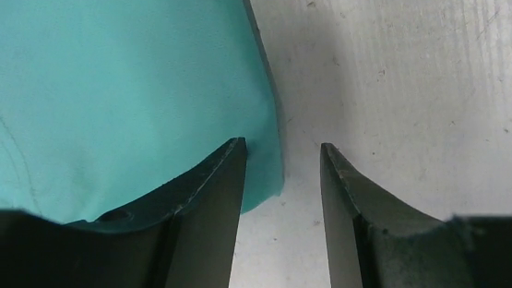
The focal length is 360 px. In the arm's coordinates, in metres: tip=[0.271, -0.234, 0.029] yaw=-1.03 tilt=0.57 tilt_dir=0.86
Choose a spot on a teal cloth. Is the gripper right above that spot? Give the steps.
Teal cloth: pixel (121, 40)
Where the gripper would land: (291, 132)
Gap right in the image ≈ -0.080 m
Gap up in the image ≈ 0.040 m
Image right, in the arm's axes = (cos(yaw), sin(yaw)) = (cos(-1.03), sin(-1.03)) = (0.515, -0.857)
Image up, in the arm's axes = (-sin(yaw), cos(yaw)) = (0.857, 0.515)
Move = gap right × image right + gap up × image up = -0.080 × (0.515, -0.857) + 0.040 × (0.857, 0.515) = (-0.007, 0.089) m
Target = tip + move = (0.271, -0.234) + (-0.007, 0.089) = (0.264, -0.145) m
Length of the move = √((-0.007)² + 0.089²) = 0.089 m
Lined up (within 0.02 m)? 0.089 ≥ 0.02, so no
